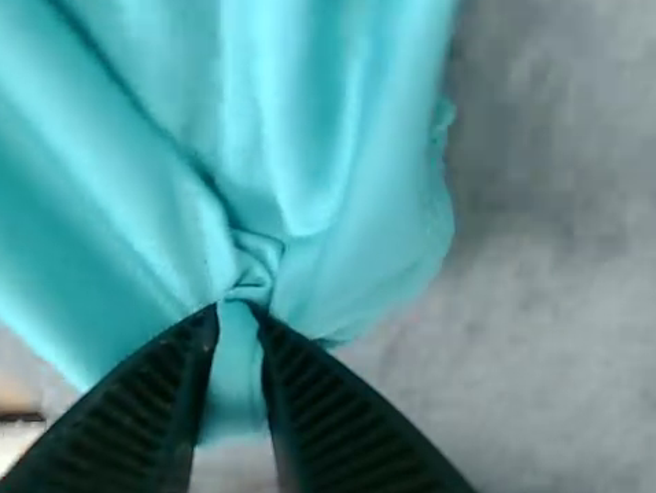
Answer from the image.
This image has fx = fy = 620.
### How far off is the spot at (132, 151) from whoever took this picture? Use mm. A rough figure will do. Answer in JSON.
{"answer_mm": 128}

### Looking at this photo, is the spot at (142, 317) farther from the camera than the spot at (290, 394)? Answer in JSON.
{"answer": true}

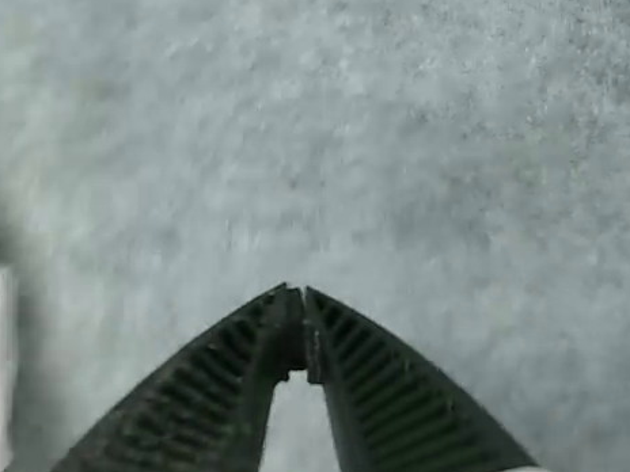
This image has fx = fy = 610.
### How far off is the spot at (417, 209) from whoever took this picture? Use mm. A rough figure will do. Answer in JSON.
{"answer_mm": 183}

